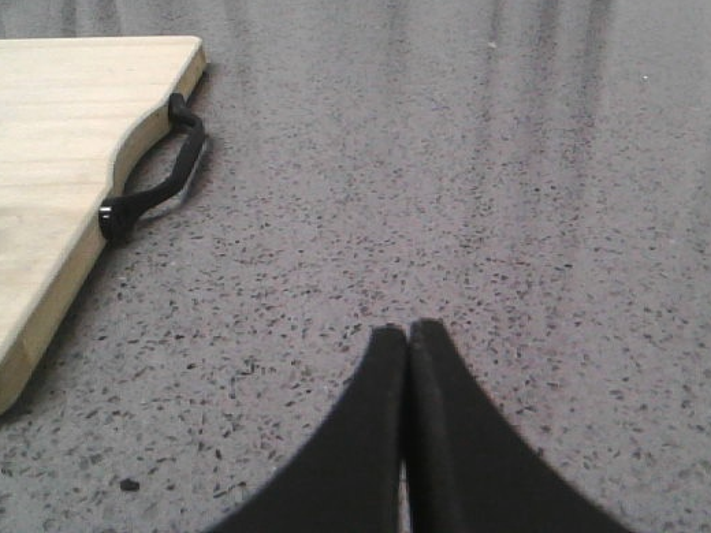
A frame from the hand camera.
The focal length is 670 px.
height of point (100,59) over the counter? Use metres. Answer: It's 0.018 meters up.
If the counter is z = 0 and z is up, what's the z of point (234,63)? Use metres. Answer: It's 0.000 meters up.
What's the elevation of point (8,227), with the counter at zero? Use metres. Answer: It's 0.019 meters up.
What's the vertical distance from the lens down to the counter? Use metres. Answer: The camera is at 0.148 meters.
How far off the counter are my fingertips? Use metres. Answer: The tips are 0.060 meters up.
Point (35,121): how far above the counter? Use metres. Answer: It's 0.018 meters up.
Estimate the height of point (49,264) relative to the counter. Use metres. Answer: Its height is 0.019 meters.
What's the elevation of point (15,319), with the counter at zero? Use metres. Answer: It's 0.019 meters up.
